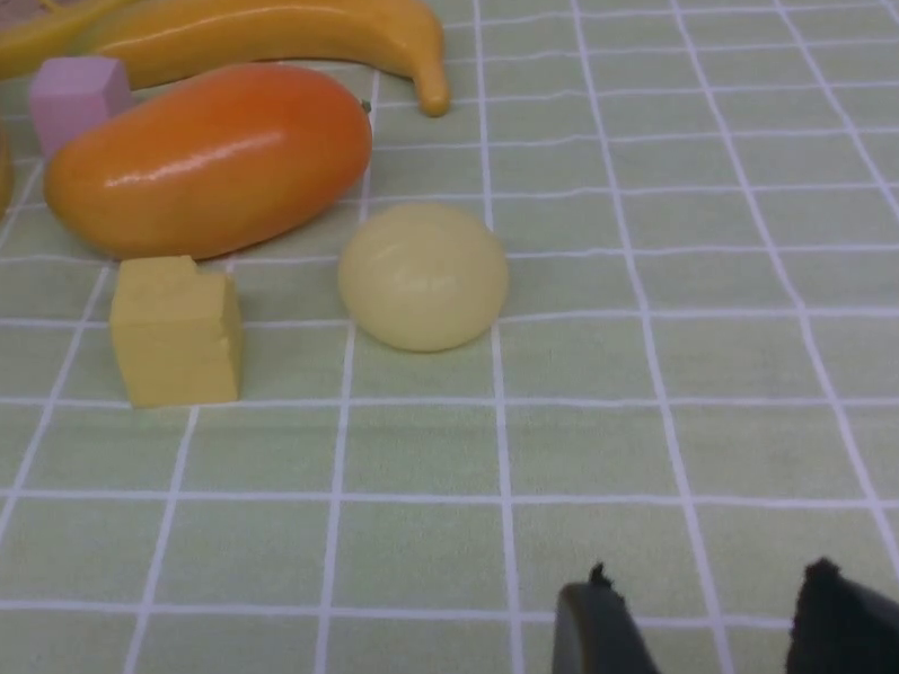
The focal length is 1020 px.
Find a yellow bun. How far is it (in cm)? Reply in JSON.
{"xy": [424, 256], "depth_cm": 32.2}
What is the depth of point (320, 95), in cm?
37.6
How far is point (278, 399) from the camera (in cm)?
32.9
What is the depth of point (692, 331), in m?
0.332
